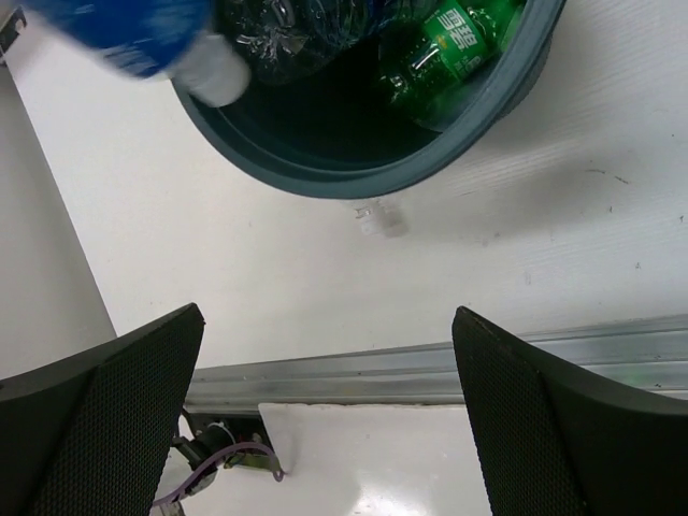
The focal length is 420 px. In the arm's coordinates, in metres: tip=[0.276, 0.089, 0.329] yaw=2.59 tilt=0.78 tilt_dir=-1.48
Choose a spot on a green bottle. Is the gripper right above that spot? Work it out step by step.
Green bottle: pixel (450, 43)
Where the gripper would land: (504, 202)
Offset right in the image ≈ -0.047 m
Offset up in the image ≈ 0.136 m
Image right, in the arm's axes = (cos(yaw), sin(yaw)) = (cos(2.59), sin(2.59)) = (-0.852, 0.524)
Image up, in the arm's axes = (-sin(yaw), cos(yaw)) = (-0.524, -0.852)
Move = offset right · image right + offset up · image up = -0.047 · (-0.852, 0.524) + 0.136 · (-0.524, -0.852) = (-0.031, -0.141) m
Target = tip + move = (0.276, 0.089) + (-0.031, -0.141) = (0.245, -0.052) m
Distance to move = √((-0.031)² + (-0.141)²) = 0.144 m
Lined up (within 0.02 m)? 0.144 ≥ 0.02, so no
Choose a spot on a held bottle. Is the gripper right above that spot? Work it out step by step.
Held bottle: pixel (140, 32)
Where the gripper would land: (504, 202)
Offset right in the image ≈ -0.107 m
Offset up in the image ≈ 0.103 m
Image right, in the arm's axes = (cos(yaw), sin(yaw)) = (cos(2.59), sin(2.59)) = (-0.852, 0.524)
Image up, in the arm's axes = (-sin(yaw), cos(yaw)) = (-0.524, -0.852)
Move = offset right · image right + offset up · image up = -0.107 · (-0.852, 0.524) + 0.103 · (-0.524, -0.852) = (0.037, -0.144) m
Target = tip + move = (0.276, 0.089) + (0.037, -0.144) = (0.313, -0.055) m
Distance to move = √(0.037² + (-0.144)²) = 0.149 m
Lined up (within 0.02 m)? 0.149 ≥ 0.02, so no
